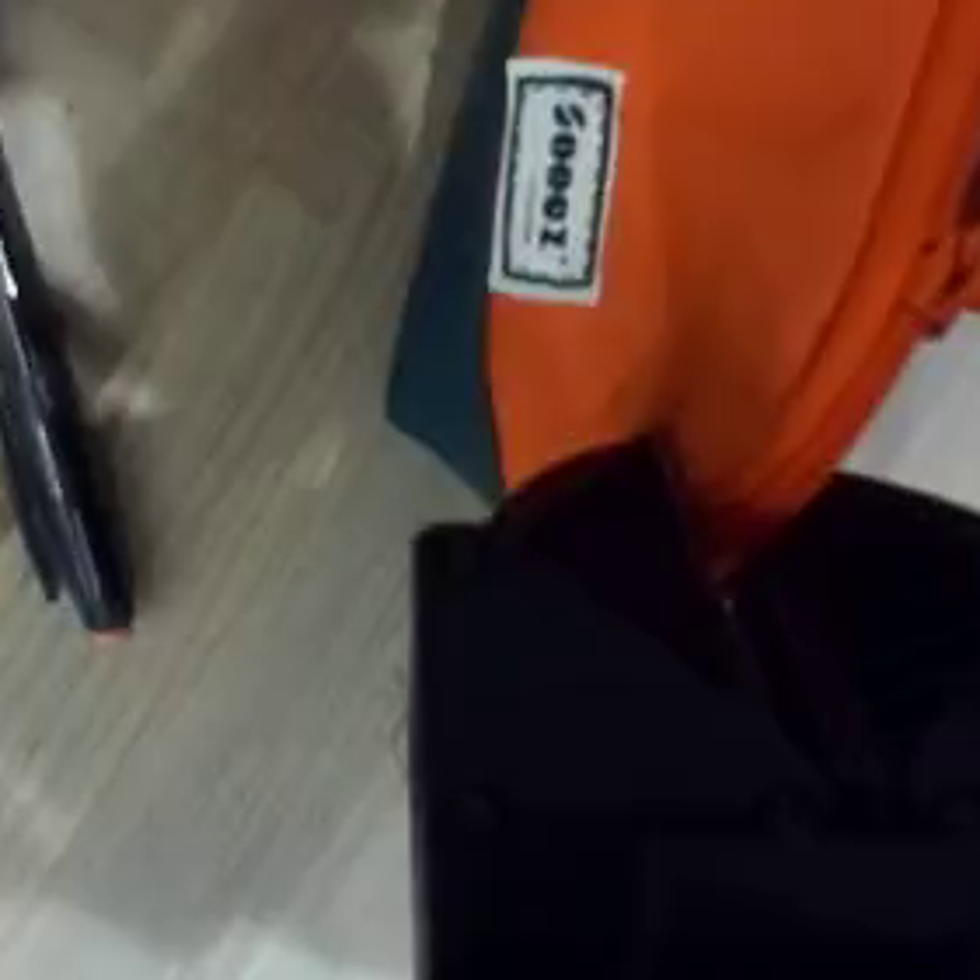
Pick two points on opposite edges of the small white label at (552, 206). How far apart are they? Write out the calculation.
True size ≈ 3.6 cm
Opposite edges: (544, 297), (566, 65)
Size in the image = √((566 − 544)² + (297 − 65)²) = 233 px
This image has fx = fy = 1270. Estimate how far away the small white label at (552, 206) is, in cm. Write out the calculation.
Depth = focal length × true size / size in the image = 1270 × 3.6 / 233 = 19.6 cm
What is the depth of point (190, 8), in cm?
22.6
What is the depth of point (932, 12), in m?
0.161
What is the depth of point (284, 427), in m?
0.247
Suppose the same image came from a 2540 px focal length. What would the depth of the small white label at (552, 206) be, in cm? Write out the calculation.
Depth = focal length × true size / size in the image = 2540 × 3.6 / 233 = 39.2 cm
